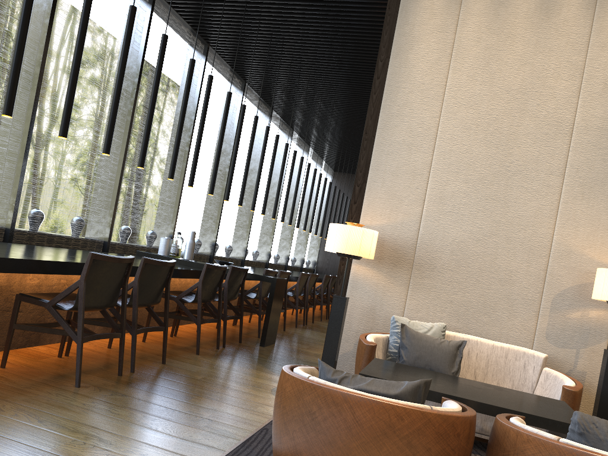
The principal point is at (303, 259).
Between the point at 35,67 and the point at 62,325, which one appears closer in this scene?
the point at 62,325

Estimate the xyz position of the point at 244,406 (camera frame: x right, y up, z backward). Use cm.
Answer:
(-39, -96, -344)

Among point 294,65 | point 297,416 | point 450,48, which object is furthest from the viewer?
point 294,65

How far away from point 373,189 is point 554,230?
4.52 feet

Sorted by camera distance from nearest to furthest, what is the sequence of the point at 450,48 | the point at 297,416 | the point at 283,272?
the point at 297,416, the point at 450,48, the point at 283,272

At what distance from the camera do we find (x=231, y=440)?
2.80 m

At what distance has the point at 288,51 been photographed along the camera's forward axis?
25.0 ft

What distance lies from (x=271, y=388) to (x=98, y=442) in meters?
1.73

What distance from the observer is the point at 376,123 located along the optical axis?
4260mm

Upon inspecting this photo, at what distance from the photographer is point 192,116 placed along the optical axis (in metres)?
7.94

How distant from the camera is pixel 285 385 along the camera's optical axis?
6.56 ft

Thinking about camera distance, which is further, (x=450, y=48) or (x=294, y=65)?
(x=294, y=65)

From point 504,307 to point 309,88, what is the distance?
6.24 m

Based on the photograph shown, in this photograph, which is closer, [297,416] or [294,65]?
[297,416]

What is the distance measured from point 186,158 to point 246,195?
265 cm

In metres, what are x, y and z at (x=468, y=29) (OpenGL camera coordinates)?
(1.28, 1.79, -4.10)

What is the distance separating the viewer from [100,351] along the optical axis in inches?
165

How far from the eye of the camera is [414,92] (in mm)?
4187

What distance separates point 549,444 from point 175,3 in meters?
6.83

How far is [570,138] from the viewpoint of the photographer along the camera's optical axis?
3867 mm

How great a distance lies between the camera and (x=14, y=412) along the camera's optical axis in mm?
2629

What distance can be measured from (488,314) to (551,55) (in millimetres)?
1992

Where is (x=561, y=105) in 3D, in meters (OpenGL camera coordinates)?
(1.91, 1.14, -3.89)
